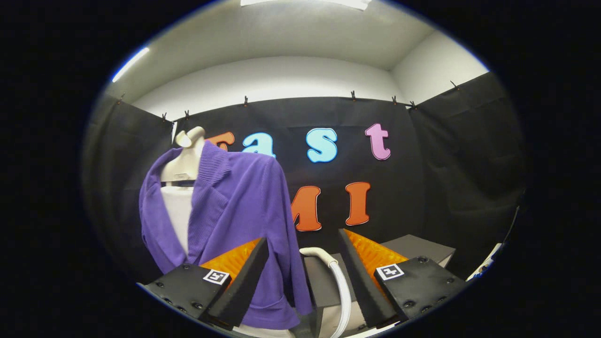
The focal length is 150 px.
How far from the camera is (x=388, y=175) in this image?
0.96 meters

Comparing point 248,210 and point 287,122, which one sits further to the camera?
point 287,122

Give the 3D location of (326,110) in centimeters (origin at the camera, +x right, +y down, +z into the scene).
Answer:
(15.8, -53.0, 100.5)

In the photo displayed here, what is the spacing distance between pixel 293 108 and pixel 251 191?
37.07 inches

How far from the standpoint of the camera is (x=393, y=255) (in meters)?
0.09

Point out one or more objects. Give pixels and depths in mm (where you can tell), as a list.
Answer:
- pale mannequin bust (184, 162): 281 mm
- white hose (339, 281)

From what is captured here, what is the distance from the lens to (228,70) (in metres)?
1.16

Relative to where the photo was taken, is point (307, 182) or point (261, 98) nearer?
point (307, 182)

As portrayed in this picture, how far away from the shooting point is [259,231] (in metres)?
0.24

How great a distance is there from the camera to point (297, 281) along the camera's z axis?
26.0cm

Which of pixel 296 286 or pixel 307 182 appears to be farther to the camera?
pixel 307 182

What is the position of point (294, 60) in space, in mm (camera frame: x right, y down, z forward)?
(-106, -1478, 1258)

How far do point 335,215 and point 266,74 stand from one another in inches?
62.09

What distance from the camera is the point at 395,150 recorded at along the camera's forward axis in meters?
0.97

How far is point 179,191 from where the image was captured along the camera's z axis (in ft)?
0.83

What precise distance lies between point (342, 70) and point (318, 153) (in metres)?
1.30

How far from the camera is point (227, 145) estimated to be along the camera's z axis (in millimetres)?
973

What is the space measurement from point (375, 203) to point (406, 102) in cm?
116.5
